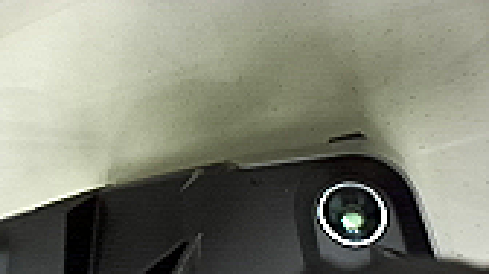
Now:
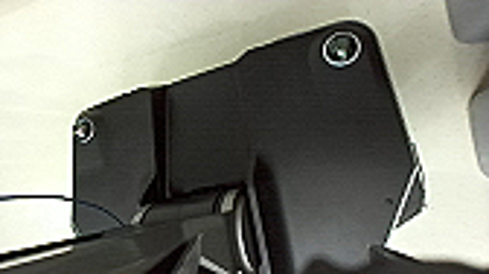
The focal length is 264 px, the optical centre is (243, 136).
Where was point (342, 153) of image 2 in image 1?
out of view
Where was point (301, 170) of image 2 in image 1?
out of view
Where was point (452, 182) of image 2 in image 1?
out of view
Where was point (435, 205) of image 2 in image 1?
out of view
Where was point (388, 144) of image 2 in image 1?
out of view
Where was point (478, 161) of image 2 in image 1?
out of view
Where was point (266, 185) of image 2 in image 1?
out of view
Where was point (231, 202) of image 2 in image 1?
out of view
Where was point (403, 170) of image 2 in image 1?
out of view
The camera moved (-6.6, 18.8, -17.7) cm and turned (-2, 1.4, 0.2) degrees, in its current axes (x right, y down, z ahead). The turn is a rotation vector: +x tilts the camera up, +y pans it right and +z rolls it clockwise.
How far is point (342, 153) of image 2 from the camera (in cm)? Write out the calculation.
Match in image 1: out of view, so can't triangulate
Depth by eye ≈ 39.0 cm
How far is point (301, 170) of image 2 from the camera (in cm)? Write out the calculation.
Match in image 1: out of view, so can't triangulate
Depth by eye ≈ 40.1 cm
